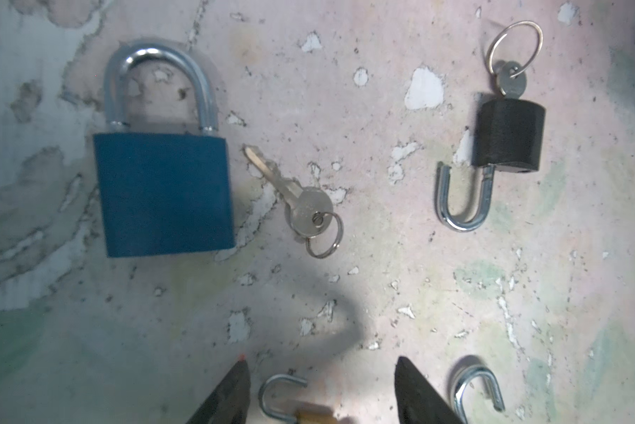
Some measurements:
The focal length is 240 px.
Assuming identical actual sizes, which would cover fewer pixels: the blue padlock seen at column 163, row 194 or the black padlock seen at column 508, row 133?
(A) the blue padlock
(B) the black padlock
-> B
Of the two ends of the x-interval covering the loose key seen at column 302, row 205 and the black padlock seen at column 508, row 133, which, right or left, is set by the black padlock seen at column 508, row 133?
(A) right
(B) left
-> A
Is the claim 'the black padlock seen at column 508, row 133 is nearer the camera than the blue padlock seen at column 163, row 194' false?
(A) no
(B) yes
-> B
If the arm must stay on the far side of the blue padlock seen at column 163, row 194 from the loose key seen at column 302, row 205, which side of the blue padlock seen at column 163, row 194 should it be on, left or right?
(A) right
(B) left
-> B
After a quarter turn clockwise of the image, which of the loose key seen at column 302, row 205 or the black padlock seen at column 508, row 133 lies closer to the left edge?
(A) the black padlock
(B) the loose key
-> B
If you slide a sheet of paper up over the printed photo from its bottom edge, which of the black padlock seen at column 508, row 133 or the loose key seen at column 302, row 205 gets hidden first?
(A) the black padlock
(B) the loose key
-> B
